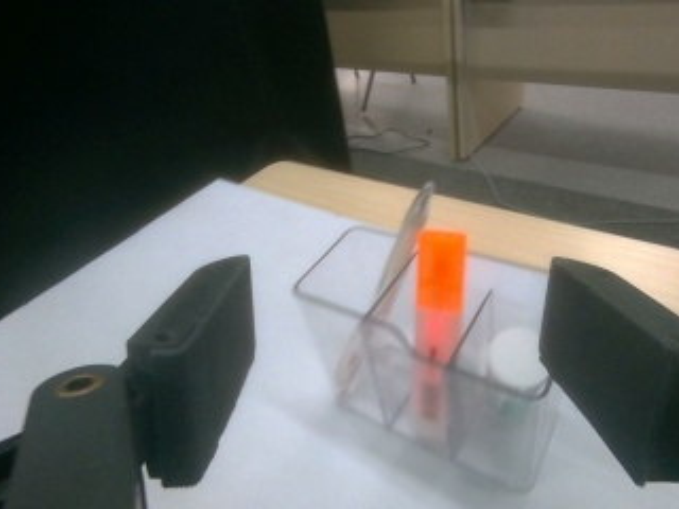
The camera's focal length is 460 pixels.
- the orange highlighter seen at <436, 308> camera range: 23.4 centimetres
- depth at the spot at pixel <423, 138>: 203.0 centimetres
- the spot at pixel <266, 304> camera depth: 38.6 centimetres
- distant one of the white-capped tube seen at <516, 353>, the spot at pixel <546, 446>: The spot at pixel <546, 446>
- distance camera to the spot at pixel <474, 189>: 166.1 centimetres
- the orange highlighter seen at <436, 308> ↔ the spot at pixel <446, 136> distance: 190.3 centimetres
